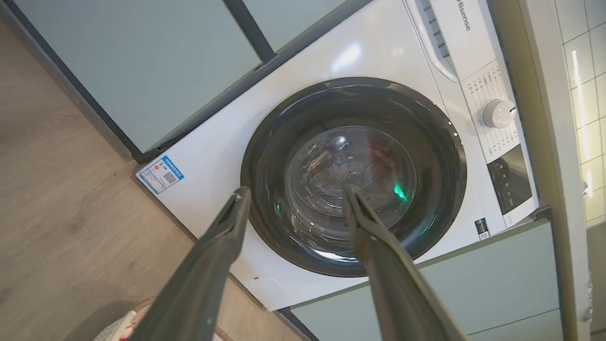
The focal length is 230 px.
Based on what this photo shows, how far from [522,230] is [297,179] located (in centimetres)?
58.4

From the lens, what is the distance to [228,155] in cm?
52.6

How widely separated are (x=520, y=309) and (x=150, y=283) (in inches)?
42.35

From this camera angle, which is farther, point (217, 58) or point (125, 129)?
point (125, 129)

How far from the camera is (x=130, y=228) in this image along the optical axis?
0.54 meters

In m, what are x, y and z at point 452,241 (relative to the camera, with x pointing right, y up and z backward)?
(0.381, -0.198, -0.578)

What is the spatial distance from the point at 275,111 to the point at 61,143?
1.629 ft

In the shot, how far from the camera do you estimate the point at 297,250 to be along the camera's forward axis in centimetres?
58.2

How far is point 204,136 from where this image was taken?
0.51 meters

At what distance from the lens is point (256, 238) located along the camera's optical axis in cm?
62.3

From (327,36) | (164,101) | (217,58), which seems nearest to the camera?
(327,36)

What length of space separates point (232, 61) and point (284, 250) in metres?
0.45

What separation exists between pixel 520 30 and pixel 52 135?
98.6 cm

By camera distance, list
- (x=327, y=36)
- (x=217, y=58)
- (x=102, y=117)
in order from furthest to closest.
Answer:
(x=102, y=117), (x=217, y=58), (x=327, y=36)

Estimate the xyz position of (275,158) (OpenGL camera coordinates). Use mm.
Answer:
(-57, 12, -505)

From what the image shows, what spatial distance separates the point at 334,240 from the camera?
58.4cm

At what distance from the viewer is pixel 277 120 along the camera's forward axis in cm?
45.0

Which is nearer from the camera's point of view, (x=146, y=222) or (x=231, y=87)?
(x=231, y=87)

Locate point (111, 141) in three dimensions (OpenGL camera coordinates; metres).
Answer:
(-0.507, 0.060, -0.607)

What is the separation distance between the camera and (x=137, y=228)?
557mm

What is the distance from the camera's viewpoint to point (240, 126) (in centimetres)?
49.3

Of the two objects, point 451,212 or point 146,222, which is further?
point 146,222

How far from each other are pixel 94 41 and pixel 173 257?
20.81 inches
